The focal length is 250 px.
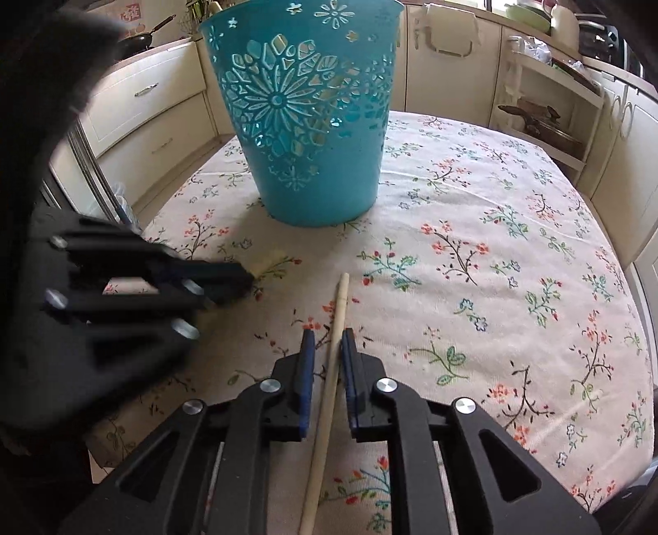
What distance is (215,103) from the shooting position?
1108mm

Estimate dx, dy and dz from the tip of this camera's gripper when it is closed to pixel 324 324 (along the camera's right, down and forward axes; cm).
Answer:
(-0.4, -1.0, 0.8)

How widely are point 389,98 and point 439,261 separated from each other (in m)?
0.113

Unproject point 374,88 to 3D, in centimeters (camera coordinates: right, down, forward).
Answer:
(2.4, -10.4, 11.0)

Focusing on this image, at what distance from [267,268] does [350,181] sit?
0.080m

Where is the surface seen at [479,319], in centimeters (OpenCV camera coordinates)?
(8.8, 2.5, 12.9)

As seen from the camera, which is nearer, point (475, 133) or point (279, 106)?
point (279, 106)

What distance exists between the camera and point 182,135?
41.42 inches

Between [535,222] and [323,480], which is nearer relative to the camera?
[323,480]

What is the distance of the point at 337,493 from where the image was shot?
0.266 ft

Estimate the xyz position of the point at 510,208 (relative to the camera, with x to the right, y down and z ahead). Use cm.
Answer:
(17.2, -6.4, 18.9)

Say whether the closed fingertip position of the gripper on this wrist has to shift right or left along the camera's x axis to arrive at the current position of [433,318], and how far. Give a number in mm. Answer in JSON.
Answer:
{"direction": "right", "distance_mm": 57}

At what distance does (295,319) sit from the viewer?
0.459 feet

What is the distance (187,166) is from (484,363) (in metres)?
1.561

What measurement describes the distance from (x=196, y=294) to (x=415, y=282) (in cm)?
12.2

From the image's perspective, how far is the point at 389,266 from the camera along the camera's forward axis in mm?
159

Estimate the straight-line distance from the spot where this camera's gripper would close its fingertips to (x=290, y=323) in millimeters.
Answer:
27

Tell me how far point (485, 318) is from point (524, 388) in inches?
1.96

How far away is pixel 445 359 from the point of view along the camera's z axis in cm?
11.8

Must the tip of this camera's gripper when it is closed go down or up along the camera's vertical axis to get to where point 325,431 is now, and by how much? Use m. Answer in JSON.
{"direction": "down", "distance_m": 0.035}

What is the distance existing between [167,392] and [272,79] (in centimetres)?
17.6

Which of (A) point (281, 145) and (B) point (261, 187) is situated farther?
(B) point (261, 187)

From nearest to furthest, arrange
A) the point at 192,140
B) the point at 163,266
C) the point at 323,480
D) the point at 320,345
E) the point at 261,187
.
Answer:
1. the point at 323,480
2. the point at 163,266
3. the point at 320,345
4. the point at 261,187
5. the point at 192,140

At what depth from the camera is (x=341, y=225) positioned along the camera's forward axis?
186 mm

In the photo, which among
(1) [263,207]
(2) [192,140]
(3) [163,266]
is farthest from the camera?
(2) [192,140]

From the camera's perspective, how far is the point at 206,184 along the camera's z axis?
0.782ft

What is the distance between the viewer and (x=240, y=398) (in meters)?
0.070
